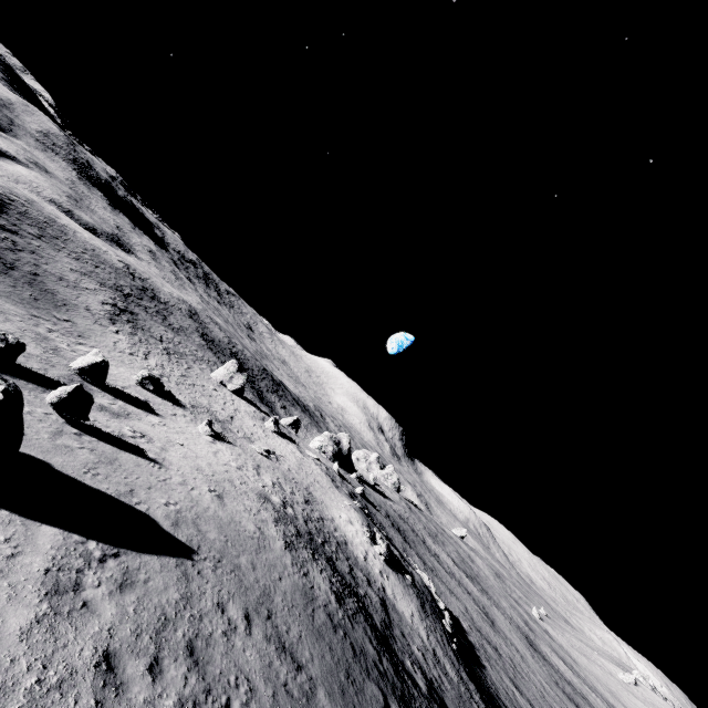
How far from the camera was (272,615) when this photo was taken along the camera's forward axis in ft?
40.3

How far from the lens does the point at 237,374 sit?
62.3 metres

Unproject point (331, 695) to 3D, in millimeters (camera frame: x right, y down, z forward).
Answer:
(-704, 10590, 10984)

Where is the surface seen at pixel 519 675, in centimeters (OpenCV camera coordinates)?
(2123, 4125, 4544)

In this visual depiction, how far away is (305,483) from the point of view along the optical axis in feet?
120

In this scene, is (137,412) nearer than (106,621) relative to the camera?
No

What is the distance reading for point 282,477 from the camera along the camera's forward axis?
1303 inches

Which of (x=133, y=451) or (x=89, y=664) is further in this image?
(x=133, y=451)

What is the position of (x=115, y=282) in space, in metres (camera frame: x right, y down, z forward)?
(-41.77, -12.50, 62.03)

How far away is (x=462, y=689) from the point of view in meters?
23.8

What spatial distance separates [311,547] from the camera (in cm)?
2172

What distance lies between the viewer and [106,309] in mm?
49531

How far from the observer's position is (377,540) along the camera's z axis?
1283 inches

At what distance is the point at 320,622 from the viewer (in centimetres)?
1442

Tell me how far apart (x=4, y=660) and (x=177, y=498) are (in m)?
9.23

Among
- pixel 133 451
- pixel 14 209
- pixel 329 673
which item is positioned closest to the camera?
pixel 329 673

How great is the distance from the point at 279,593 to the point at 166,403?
957 inches

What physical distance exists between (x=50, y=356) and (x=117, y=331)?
77.3ft

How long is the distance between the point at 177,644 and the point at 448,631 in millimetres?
33696

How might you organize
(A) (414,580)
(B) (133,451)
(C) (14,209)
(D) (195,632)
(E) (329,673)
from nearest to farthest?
(D) (195,632) → (E) (329,673) → (B) (133,451) → (A) (414,580) → (C) (14,209)

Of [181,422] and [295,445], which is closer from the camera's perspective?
[181,422]

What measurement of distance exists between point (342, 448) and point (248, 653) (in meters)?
68.5

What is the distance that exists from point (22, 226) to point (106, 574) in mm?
59371
